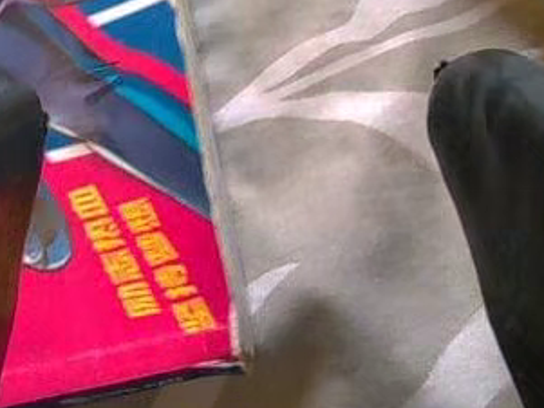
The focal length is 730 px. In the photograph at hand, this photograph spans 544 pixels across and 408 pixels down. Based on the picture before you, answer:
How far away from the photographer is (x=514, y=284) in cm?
8.1

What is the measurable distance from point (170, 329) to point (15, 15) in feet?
0.248

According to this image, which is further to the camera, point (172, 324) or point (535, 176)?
point (172, 324)

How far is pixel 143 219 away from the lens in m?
0.136

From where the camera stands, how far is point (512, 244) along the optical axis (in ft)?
0.263

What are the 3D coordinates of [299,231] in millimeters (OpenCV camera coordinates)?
(5, 5, 141)

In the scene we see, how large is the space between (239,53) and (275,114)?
0.052ft

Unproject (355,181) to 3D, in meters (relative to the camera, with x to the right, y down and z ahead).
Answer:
(0.016, -0.004, 0.141)

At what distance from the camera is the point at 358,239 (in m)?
0.139

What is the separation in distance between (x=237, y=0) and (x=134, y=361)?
7.7cm

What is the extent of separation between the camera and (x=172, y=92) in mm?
140

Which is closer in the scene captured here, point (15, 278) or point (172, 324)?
point (15, 278)

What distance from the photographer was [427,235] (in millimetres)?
138

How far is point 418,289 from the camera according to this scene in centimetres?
13.8

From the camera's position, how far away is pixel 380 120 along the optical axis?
14.2 cm

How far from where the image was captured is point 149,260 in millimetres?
134

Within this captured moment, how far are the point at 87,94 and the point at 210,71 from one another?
0.026 metres

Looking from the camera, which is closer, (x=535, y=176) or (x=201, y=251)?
(x=535, y=176)

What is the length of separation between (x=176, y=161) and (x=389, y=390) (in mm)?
60

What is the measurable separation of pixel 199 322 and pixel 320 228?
0.099ft

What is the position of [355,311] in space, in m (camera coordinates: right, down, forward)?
(0.016, 0.021, 0.139)
